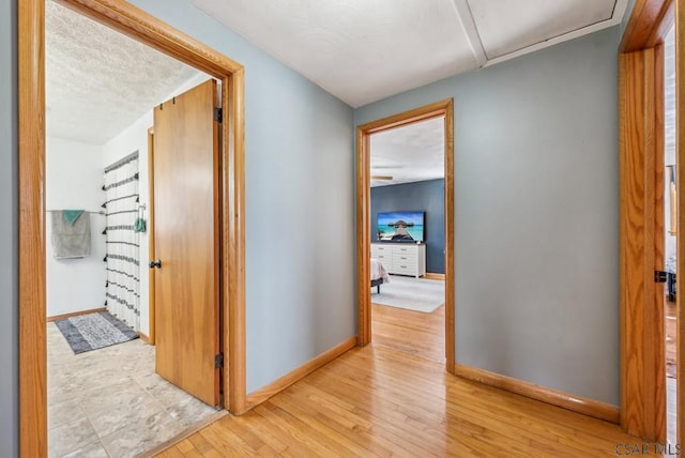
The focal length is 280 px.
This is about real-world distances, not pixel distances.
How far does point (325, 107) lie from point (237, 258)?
61.7 inches

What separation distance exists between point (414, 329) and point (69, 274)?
4.76 meters

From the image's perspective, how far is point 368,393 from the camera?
2012 millimetres

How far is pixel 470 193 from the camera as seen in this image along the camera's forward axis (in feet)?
7.23

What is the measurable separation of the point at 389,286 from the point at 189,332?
4301 mm

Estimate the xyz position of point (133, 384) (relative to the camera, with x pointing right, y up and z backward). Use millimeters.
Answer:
(-1596, -1187, -2148)

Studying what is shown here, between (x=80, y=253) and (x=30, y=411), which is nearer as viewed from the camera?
(x=30, y=411)

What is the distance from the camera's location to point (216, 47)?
1.67 m

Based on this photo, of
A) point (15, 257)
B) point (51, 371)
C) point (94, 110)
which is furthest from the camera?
point (94, 110)

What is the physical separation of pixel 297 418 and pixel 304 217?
139 cm

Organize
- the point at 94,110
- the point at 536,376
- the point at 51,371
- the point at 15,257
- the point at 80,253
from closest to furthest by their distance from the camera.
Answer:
the point at 15,257 < the point at 536,376 < the point at 51,371 < the point at 94,110 < the point at 80,253

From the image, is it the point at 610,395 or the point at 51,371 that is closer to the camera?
the point at 610,395

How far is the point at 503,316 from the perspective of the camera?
2062 millimetres

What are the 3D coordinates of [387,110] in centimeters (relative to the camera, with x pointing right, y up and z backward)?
(43, 111, -264)

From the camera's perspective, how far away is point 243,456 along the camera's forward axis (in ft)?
4.75

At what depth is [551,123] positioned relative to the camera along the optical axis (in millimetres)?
1885

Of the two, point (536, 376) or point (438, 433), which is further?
point (536, 376)

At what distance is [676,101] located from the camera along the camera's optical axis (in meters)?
0.79

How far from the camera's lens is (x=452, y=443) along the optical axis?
153cm

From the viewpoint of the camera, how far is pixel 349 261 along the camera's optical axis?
9.29 feet

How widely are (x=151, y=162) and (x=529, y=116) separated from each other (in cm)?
329

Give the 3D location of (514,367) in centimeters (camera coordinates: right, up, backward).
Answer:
(122, -99, -201)

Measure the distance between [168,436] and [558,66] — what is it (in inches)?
130
